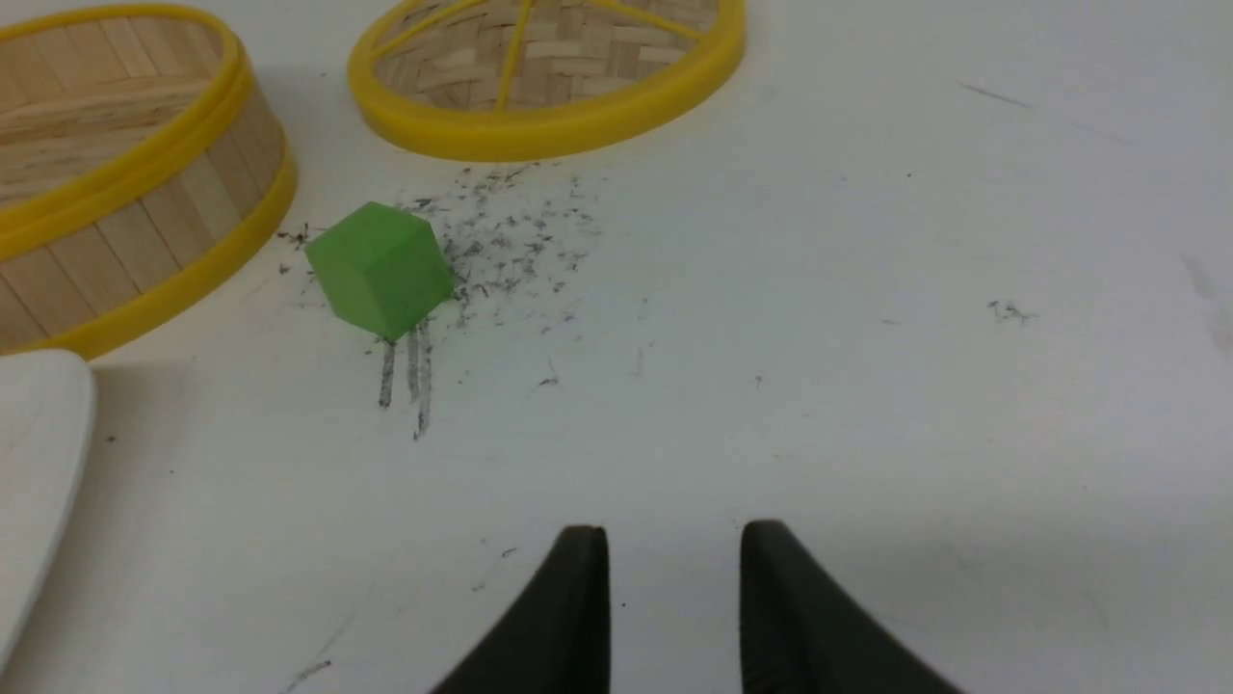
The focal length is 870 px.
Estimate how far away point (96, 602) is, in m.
0.264
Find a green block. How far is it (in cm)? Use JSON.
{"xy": [380, 268], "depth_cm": 31.7}
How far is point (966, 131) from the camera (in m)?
0.392
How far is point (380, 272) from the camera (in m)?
0.318
